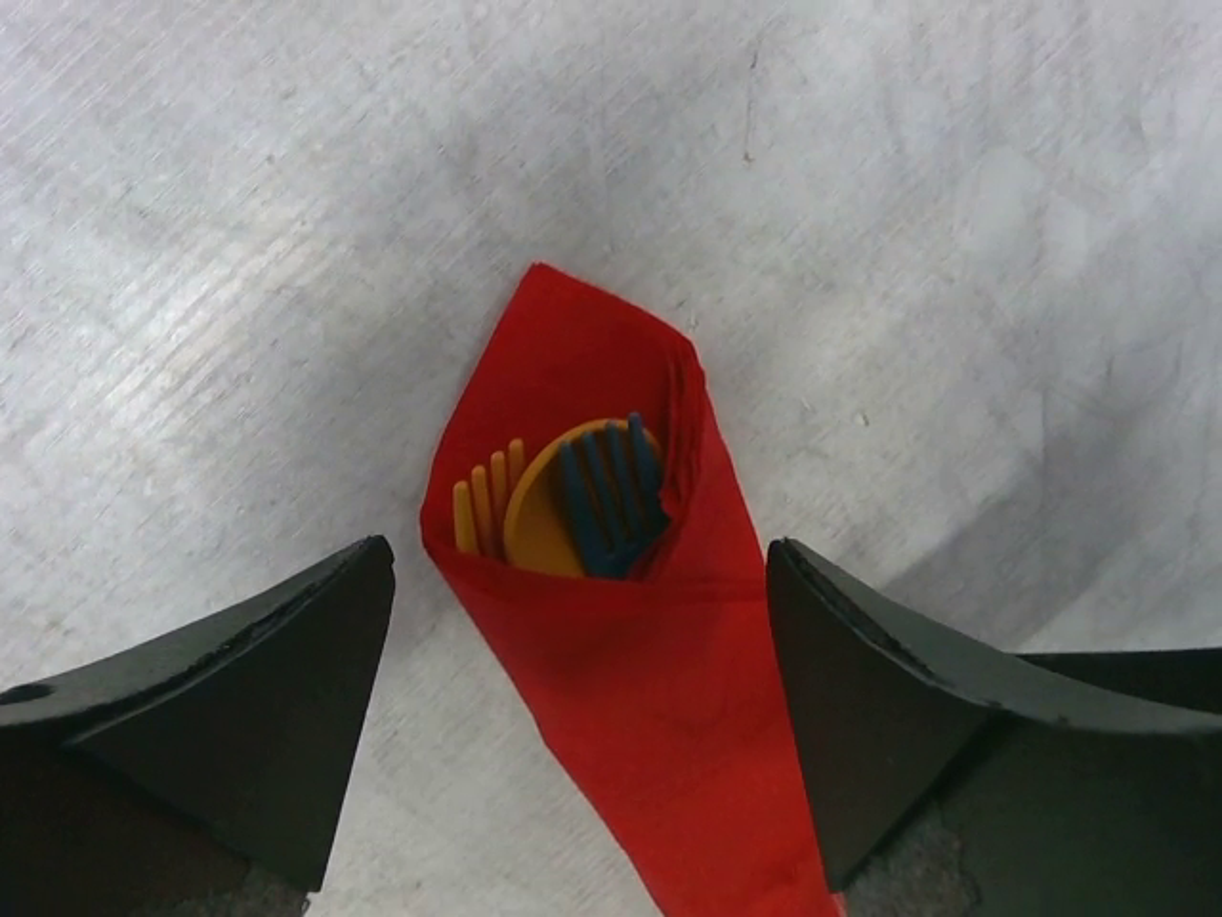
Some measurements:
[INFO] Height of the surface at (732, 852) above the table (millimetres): 25
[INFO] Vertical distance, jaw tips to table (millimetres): 26
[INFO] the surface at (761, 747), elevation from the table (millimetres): 24
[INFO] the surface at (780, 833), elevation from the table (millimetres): 25
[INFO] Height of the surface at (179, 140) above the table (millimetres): 0
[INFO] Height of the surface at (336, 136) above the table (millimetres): 0
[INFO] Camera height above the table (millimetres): 160
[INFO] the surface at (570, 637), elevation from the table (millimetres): 23
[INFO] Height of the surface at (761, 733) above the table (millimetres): 24
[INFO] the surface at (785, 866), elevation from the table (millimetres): 26
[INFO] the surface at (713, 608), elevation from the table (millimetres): 20
